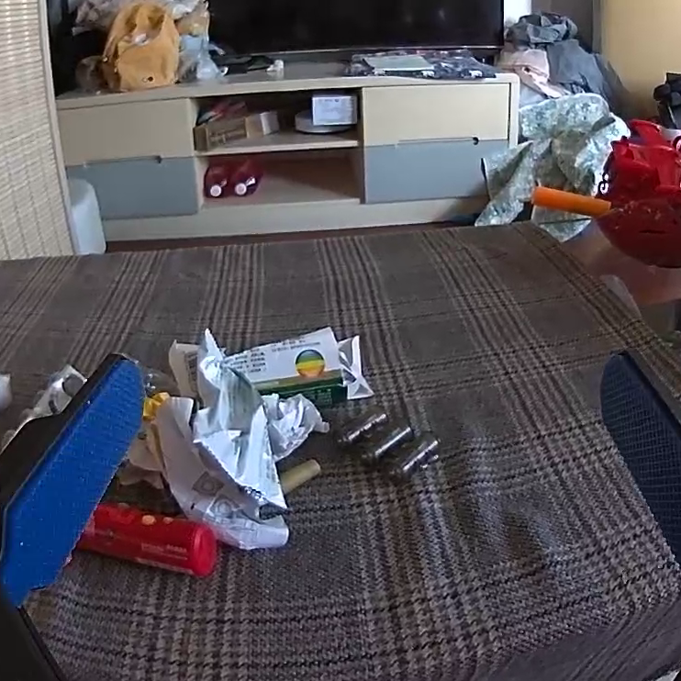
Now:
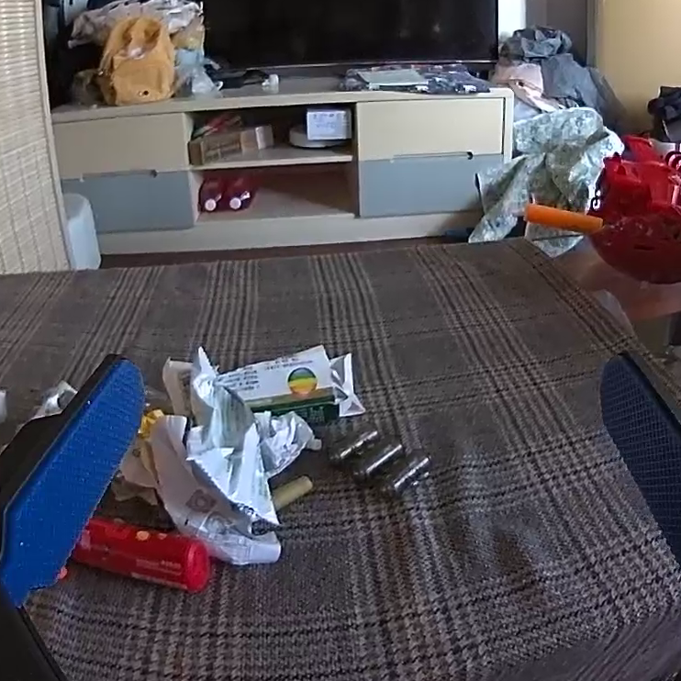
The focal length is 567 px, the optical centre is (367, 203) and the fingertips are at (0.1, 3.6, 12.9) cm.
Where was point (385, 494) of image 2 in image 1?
[393, 477]
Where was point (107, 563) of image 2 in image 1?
[112, 549]
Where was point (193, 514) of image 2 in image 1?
[199, 498]
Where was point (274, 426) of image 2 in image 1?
[282, 409]
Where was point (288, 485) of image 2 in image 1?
[296, 469]
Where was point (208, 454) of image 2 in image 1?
[215, 437]
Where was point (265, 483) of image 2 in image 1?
[272, 466]
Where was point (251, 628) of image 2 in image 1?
[258, 614]
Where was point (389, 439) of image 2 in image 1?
[398, 421]
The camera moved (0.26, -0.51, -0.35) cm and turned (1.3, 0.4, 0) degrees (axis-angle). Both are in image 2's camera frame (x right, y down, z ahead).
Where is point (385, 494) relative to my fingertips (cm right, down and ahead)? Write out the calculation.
In image 1: (393, 477)
Lens distortion: too large to triangulate
Depth by eye ≈ 32.3 cm
Right of the camera ≈ 1.1 cm
Down from the camera ≈ 18.3 cm
From the fingertips = (right, down, depth) − fingertips = (1.1, 18.3, 32.3) − (0.1, 3.6, 12.9) = (1.0, 14.7, 19.4) cm
Would closing now pinch that exact spot? no
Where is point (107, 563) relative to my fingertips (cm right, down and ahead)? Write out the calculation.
In image 1: (112, 549)
Lens distortion: too large to triangulate
Depth by eye ≈ 24.2 cm
Right of the camera ≈ -14.4 cm
Down from the camera ≈ 20.0 cm
From the fingertips = (right, down, depth) − fingertips = (-14.4, 20.0, 24.2) − (0.1, 3.6, 12.9) = (-14.5, 16.4, 11.3) cm
Would closing now pinch that exact spot? no
